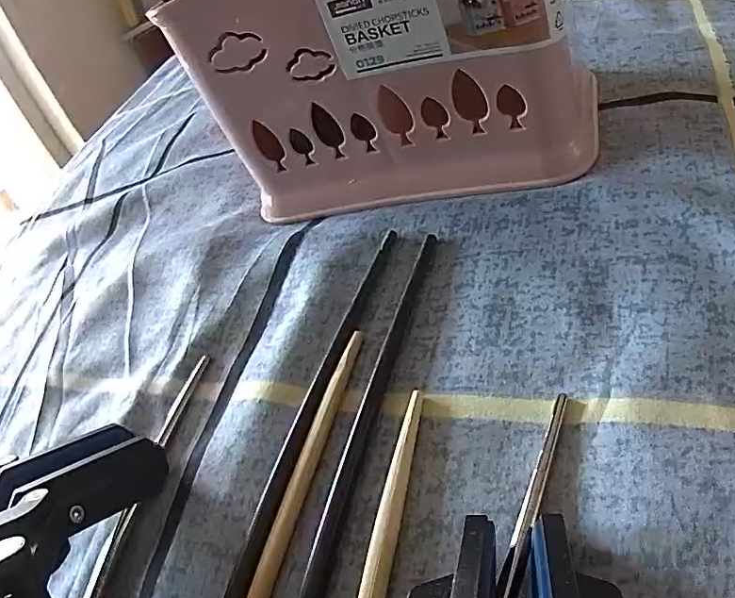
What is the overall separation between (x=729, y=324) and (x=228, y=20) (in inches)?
7.45

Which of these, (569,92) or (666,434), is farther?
(569,92)

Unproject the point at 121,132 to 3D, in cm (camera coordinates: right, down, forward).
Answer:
(-23.1, -15.5, 48.4)

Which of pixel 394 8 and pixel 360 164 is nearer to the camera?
pixel 394 8

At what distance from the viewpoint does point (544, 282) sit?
16.7 cm

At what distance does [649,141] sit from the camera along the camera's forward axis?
0.638ft

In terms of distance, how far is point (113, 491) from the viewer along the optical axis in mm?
158

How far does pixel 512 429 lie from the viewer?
0.137 meters

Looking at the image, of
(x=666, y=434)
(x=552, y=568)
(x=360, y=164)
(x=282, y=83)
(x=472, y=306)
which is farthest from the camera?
(x=360, y=164)

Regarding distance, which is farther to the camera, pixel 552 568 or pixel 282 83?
pixel 282 83

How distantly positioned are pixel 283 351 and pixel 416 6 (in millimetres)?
118

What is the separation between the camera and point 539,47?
0.557ft

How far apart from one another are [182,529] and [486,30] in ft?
0.585

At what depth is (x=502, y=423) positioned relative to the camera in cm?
13.9

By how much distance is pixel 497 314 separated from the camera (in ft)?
0.542

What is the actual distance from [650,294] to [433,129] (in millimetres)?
100

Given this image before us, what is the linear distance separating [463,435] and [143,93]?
1.843 ft

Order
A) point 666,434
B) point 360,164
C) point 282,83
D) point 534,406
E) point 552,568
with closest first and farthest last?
1. point 552,568
2. point 666,434
3. point 534,406
4. point 282,83
5. point 360,164

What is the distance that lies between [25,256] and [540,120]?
0.378 metres

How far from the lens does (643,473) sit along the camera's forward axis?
0.374 ft

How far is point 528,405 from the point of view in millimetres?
140

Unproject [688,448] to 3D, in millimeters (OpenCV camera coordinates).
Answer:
(72, 33, 113)

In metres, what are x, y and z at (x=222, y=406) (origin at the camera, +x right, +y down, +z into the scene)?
(-0.049, 0.033, 0.186)
